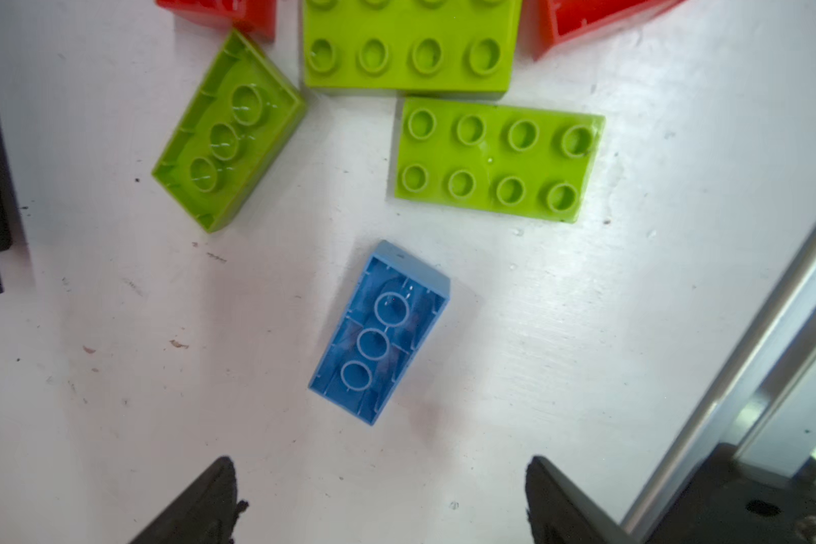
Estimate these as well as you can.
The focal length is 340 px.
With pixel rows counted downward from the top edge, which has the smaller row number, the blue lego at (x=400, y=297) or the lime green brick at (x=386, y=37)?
the lime green brick

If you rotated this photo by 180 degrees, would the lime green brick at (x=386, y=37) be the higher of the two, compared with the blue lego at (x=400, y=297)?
no

